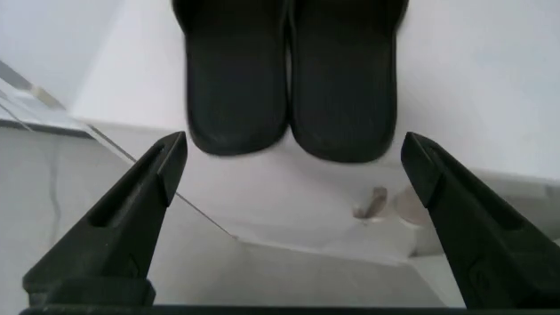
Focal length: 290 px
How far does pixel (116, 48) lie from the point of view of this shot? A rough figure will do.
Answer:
0.27 m.
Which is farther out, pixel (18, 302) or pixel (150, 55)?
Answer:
Pixel (18, 302).
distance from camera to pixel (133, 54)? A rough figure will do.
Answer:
0.27 m.
